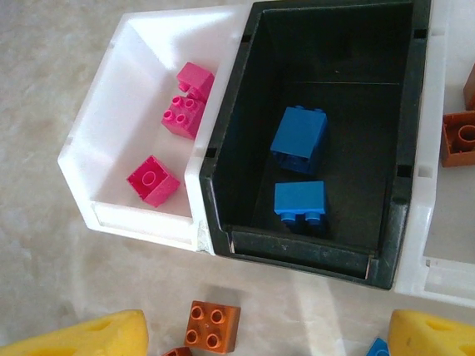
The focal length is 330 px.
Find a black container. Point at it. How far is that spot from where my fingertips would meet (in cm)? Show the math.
Where the fingertips would meet: pixel (268, 326), depth: about 9.3 cm
Black container: pixel (346, 58), depth: about 25.4 cm
Forward = object depth - fingertip depth = 25.4 - 9.3 = 16.1 cm
Right of the fingertips: about 6.2 cm
Down from the fingertips: about -14.8 cm
Total distance = sqrt(forward^2 + right^2 + down^2) = sqrt(16.1^2 + 6.2^2 + (-14.8)^2) = 22.7 cm
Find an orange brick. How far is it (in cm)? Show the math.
Location: (213, 322)
Edges: (188, 323), (236, 331)
Span in pixels = sqrt((236 - 188)^2 + (331 - 323)^2) = 49 px
Physical span: about 3.5 cm
Distance = focal length * physical span / span in pixels = 330 * 3.5 / 49 = 23.6 cm
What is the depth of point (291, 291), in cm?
24.1
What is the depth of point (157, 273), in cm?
27.7
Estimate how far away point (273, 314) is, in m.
0.239
